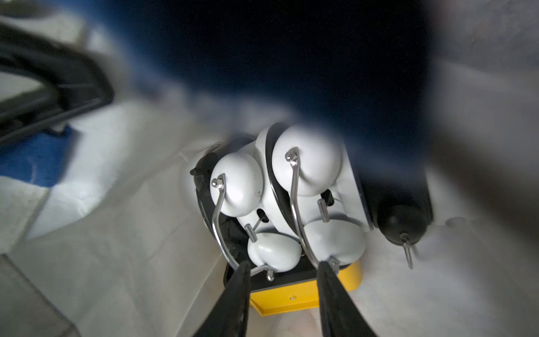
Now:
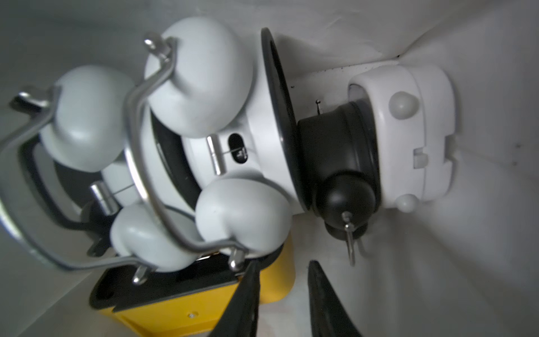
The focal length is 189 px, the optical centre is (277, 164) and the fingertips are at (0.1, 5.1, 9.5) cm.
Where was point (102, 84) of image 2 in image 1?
[246, 169]
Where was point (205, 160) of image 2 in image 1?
[306, 207]
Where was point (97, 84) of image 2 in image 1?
[243, 169]
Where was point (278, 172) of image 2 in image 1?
[357, 213]
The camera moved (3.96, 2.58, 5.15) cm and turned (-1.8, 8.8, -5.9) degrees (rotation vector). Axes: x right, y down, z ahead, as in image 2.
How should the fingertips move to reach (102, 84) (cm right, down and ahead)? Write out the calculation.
In image 1: (246, 169)
Lens distortion: small
Without the rotation = (246, 169) rotated by (1.8, -8.8, 5.9) degrees = (215, 158)
Disparity in x = 215 - 102 = 113 px
Pixels from centre = 215 - 277 = -62 px
Depth = (focal length · move right - pixels from centre · move ahead) / disparity = (189 · 3.96 - (-62) · 5.15) / 113 = (748.44 - (-319.3)) / 113 = 1067.74 / 113 = 9.4 cm
Right of the camera ≈ -8.7 cm
Down from the camera ≈ -3.7 cm
Offset = (right, down, depth) - fingertips = (-8.7, -3.7, 9.4) - (0.1, 5.1, 9.5) = (-8.8, -8.8, -0.1) cm
Would the fingertips close on that exact spot? no
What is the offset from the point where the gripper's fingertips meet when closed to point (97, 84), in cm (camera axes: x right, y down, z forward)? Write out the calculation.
In image 1: (243, 169)
Lens distortion: small
Without the rotation = (243, 169) rotated by (1.8, -8.8, 5.9) degrees = (212, 158)
Disparity in x = 212 - 97 = 115 px
Pixels from centre = 212 - 277 = -65 px
Depth = (focal length · move right - pixels from centre · move ahead) / disparity = (189 · 3.96 - (-65) · 5.15) / 115 = (748.44 - (-334.75)) / 115 = 1083.19 / 115 = 9.4 cm
Right of the camera ≈ -9.0 cm
Down from the camera ≈ -3.7 cm
Offset = (right, down, depth) - fingertips = (-9.0, -3.7, 9.4) - (0.1, 5.1, 9.5) = (-9.1, -8.8, -0.1) cm
Would the fingertips close on that exact spot? no
